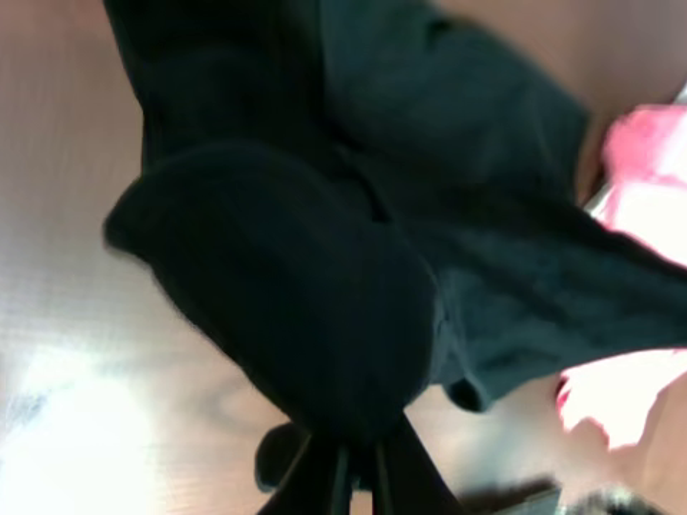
The estimated depth of point (55,306) from the camera is 277 millimetres.
Measured in 3D, the distance from point (531,385) to point (598,464) is 319 millimetres.
In camera coordinates, point (649,359) has a depth of 674 millimetres.
The camera sees point (531,385) at a depth of 586 millimetres.
